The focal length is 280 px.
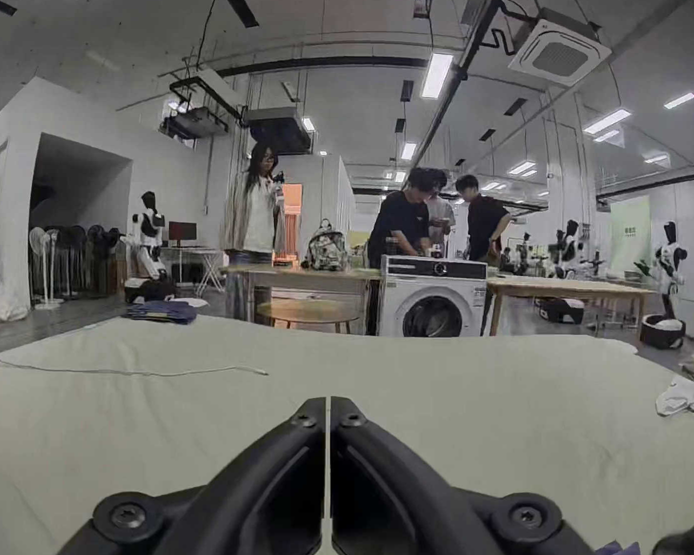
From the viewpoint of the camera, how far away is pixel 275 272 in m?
1.65

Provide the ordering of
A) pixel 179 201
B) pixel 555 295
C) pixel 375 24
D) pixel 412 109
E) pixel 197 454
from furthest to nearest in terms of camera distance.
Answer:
1. pixel 412 109
2. pixel 179 201
3. pixel 375 24
4. pixel 555 295
5. pixel 197 454

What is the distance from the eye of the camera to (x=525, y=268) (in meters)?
5.94

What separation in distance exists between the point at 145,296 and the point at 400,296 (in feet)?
10.48

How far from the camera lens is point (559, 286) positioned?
147.8 cm

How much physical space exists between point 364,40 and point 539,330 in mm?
5063

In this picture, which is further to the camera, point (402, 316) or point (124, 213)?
point (124, 213)

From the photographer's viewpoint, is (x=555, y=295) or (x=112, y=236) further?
(x=112, y=236)

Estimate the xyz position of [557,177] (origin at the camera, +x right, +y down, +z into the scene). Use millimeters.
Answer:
(5080, -2341, 5364)

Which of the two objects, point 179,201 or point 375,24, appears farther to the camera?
point 179,201

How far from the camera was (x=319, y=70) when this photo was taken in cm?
563.0

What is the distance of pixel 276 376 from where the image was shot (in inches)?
24.37

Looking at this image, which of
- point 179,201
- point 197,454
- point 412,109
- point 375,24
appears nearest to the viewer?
point 197,454

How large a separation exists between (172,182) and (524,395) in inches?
247.33

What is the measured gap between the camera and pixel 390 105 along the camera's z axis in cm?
730.2

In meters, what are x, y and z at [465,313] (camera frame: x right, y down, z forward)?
(0.673, 0.204, 1.531)

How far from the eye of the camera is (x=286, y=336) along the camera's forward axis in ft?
3.09

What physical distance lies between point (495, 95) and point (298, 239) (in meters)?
6.54

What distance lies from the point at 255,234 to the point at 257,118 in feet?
13.24

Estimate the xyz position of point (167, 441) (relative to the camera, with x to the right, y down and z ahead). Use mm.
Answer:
(-267, 254, 328)

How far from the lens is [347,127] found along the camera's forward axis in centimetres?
852.3

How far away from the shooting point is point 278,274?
167.2 cm

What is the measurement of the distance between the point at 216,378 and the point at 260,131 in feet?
18.76
